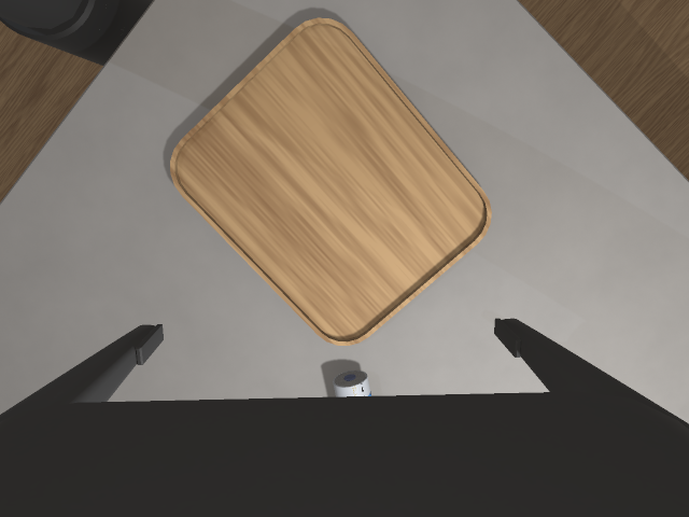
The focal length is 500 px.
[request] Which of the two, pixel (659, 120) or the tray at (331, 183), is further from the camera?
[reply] pixel (659, 120)
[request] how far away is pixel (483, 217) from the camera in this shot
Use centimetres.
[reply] 44.9 cm
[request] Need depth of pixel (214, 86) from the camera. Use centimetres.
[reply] 42.1 cm
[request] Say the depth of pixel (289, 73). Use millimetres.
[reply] 418 mm
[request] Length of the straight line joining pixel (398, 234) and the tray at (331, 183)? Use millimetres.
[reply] 76 mm
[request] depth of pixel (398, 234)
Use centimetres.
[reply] 45.0 cm
